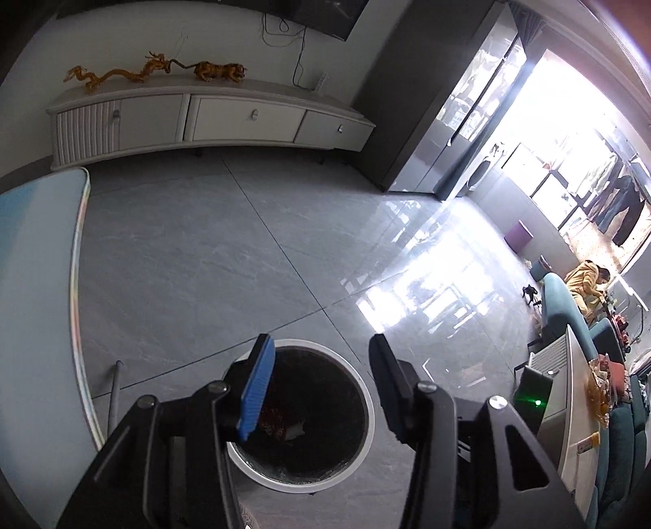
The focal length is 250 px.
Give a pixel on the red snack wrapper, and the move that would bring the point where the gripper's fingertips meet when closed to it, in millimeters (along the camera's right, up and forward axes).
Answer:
[273, 419], offset (-98, -262, 313)

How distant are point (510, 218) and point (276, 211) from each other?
11.045 feet

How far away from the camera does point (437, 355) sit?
2.925 ft

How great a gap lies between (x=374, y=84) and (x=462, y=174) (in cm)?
118.2

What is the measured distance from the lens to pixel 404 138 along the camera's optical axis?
4.469 feet

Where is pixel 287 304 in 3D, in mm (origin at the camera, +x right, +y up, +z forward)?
(-106, -94, 765)

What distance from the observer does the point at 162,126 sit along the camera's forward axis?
2.412 ft

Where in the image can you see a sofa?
(570, 309)

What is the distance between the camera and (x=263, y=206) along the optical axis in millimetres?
1016

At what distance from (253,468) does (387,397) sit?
302mm

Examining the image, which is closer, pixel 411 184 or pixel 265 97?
pixel 265 97

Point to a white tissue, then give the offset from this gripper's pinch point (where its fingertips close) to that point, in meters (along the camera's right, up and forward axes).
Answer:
(293, 430), offset (-0.059, -0.289, 0.313)

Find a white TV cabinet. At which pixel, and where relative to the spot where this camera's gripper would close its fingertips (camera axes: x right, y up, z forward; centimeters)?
(212, 118), offset (-47.9, 71.5, 73.1)

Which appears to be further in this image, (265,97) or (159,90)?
(265,97)

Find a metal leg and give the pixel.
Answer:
[114,399]

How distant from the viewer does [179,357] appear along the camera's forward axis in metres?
0.522

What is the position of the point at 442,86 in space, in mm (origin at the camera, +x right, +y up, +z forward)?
(719, 1118, 1039)

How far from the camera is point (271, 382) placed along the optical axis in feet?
1.480

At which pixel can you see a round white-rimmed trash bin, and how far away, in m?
(368, 411), 0.365 m

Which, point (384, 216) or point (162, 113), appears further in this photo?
point (384, 216)

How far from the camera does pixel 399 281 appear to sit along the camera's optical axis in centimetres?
107.7

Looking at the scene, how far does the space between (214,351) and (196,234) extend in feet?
1.374

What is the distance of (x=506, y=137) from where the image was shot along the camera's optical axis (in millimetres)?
2188
